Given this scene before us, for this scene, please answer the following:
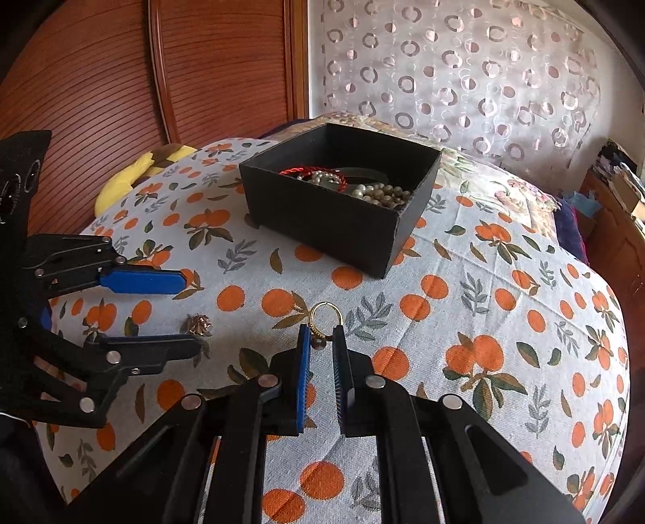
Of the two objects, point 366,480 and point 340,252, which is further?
point 340,252

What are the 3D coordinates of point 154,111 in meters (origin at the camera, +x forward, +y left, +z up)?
(0.581, 0.580, 0.556)

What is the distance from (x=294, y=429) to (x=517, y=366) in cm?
14.7

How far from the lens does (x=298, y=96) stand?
1139mm

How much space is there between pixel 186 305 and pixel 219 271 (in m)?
0.036

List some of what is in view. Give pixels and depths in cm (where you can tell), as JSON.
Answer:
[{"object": "wooden headboard", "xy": [121, 81]}, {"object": "yellow plush", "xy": [133, 173], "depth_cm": 41.8}, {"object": "earring", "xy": [200, 323], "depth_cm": 14.2}, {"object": "black box", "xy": [323, 218], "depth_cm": 15.6}, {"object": "gold ring", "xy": [325, 315]}]

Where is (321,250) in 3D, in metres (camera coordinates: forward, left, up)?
(0.181, -0.001, 0.016)

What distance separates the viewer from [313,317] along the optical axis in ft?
0.485

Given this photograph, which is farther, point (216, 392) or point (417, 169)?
point (417, 169)

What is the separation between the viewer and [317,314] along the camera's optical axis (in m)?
0.150

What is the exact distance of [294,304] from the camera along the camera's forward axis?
0.511ft

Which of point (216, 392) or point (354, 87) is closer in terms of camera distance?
point (216, 392)

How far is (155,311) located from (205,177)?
201 mm

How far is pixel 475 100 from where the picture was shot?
1.214 metres

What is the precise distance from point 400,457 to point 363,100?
2.245 metres

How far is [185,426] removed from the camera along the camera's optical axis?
54mm

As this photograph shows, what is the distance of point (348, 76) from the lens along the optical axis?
5.230ft

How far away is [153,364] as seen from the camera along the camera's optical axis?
0.092 metres
